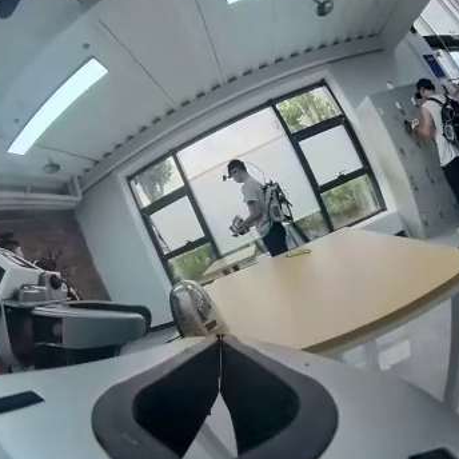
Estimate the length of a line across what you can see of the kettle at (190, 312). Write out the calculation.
Actual span ≈ 12.6 cm
Endpoints: (175, 321), (212, 302)
Apparent span = √((212 - 175)² + (321 - 302)²) = 42 px
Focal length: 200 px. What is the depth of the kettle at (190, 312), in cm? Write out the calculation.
Distance = focal length · actual span / apparent span = 200 · 12.6 / 42 = 60.0 cm
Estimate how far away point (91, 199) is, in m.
2.970
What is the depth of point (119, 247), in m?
2.991
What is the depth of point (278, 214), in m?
1.856
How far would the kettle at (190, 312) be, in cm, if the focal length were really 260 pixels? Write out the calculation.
Distance = focal length · actual span / apparent span = 260 · 12.6 / 42 = 78.0 cm
